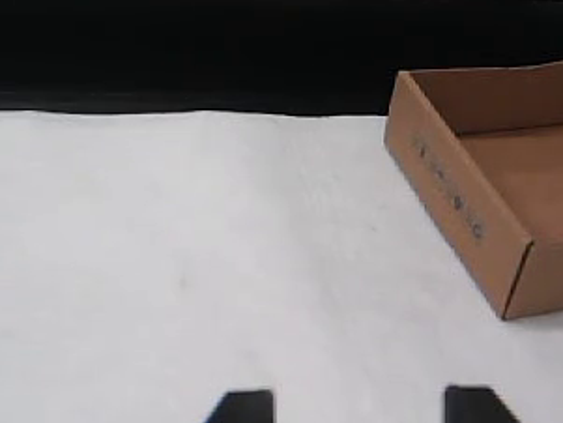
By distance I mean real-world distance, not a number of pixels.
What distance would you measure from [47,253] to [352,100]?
24.4cm

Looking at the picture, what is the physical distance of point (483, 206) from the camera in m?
0.435

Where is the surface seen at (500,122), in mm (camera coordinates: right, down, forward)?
(133, -54, 553)

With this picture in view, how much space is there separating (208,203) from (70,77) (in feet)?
0.553

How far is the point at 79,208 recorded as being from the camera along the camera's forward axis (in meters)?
0.470

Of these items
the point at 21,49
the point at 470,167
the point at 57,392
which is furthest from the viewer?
the point at 21,49

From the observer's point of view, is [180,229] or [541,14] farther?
[541,14]

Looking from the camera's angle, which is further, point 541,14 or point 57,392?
point 541,14

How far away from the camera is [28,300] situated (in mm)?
420

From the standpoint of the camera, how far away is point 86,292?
426 mm

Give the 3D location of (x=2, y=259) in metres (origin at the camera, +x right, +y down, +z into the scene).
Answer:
(-0.128, 0.022, 0.438)

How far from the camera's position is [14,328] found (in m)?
0.407

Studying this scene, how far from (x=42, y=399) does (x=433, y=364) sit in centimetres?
16.7

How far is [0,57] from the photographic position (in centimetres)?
58.4

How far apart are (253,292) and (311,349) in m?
0.042

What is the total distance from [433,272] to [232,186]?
11.7 cm

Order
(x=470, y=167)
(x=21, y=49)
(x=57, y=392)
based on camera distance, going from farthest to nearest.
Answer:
1. (x=21, y=49)
2. (x=470, y=167)
3. (x=57, y=392)

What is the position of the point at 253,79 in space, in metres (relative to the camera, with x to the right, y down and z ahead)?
(-0.018, -0.087, 0.610)

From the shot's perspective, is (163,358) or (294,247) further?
(294,247)

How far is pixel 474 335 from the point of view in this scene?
0.427 metres

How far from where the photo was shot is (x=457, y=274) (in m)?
0.458

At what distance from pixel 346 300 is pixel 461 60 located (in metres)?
0.249

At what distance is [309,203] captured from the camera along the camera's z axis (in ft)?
1.611
